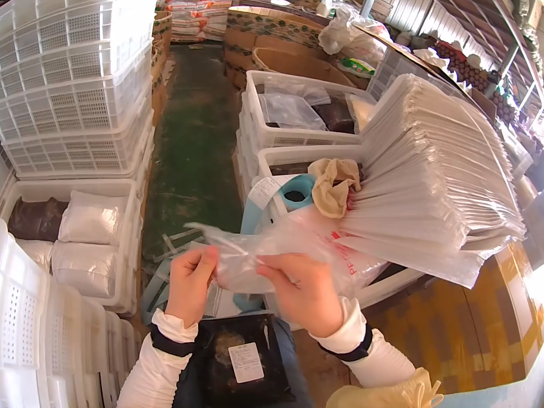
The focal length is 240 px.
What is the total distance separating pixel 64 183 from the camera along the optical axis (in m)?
0.640

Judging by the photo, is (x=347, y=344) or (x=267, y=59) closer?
(x=347, y=344)

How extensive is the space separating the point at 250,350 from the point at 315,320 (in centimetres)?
19.4

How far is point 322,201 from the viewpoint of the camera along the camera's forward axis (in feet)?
1.598

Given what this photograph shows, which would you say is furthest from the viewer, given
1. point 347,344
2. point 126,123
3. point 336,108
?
point 336,108

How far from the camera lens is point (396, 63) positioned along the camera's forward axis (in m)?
0.893

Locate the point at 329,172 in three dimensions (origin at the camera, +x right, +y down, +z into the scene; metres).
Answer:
(0.135, -0.075, 0.551)

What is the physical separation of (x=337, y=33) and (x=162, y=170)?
4.456 feet

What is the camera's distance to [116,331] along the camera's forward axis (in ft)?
1.345

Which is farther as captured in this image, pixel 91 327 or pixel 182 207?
pixel 182 207

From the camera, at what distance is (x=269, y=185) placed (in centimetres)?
51.2

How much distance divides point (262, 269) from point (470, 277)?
237mm

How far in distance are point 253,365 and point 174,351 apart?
0.527ft

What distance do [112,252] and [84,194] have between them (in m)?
0.234

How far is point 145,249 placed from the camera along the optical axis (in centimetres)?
89.8

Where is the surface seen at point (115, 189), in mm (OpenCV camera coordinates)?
(-502, -50, 650)

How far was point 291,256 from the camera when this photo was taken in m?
0.261

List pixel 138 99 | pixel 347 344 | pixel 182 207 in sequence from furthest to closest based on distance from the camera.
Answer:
pixel 182 207 → pixel 138 99 → pixel 347 344

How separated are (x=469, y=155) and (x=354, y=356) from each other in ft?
1.366

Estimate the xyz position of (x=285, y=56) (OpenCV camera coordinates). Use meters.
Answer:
(0.081, -0.945, 1.325)

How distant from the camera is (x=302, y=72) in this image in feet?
4.399

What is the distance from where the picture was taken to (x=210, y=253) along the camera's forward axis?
0.272m
